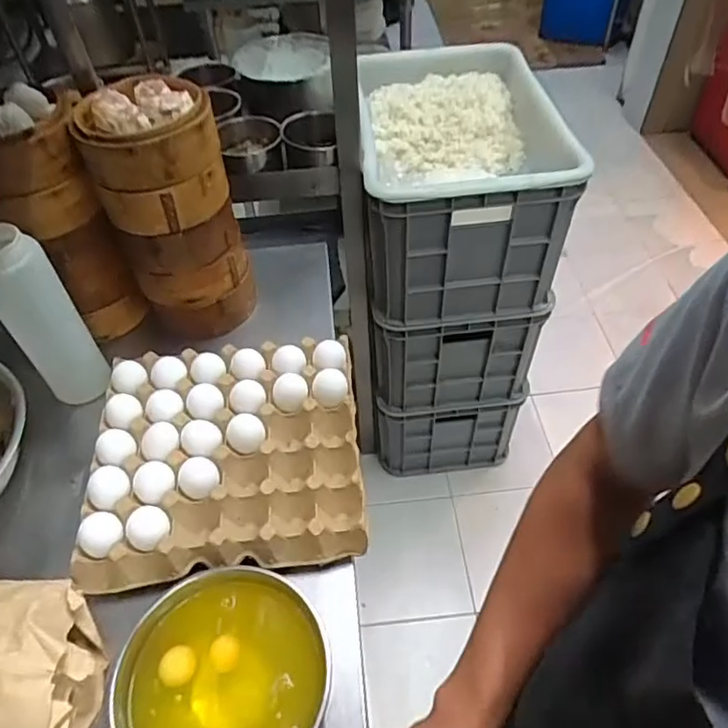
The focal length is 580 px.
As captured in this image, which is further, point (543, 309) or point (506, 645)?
point (543, 309)

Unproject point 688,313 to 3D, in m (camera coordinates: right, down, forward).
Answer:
(0.181, -0.028, 0.324)

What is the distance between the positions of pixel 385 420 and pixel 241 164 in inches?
27.67

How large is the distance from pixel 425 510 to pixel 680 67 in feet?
6.32

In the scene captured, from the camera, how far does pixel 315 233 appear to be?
1.45 m

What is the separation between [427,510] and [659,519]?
4.112 feet

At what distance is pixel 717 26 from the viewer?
6.527ft

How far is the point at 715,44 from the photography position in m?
2.03

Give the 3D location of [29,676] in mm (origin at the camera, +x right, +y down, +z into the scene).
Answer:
(-258, 241, 447)

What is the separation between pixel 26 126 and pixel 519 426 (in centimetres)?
125.9

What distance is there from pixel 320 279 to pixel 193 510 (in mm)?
419

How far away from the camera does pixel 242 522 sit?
0.60 metres

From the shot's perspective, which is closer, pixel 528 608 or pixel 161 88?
pixel 528 608

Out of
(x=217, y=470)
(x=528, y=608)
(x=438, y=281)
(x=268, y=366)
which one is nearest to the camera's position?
(x=528, y=608)

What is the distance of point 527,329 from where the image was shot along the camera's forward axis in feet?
3.80

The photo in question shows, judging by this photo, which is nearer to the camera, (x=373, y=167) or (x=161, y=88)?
(x=161, y=88)

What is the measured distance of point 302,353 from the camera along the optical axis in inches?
27.12

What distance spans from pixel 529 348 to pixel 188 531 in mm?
828

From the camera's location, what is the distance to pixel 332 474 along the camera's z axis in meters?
0.63

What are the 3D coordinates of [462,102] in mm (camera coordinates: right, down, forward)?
(201, -532, 1179)

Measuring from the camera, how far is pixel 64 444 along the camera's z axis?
0.69m

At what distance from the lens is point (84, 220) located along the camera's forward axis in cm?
65.8

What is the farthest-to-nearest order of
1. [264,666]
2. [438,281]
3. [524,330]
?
1. [524,330]
2. [438,281]
3. [264,666]
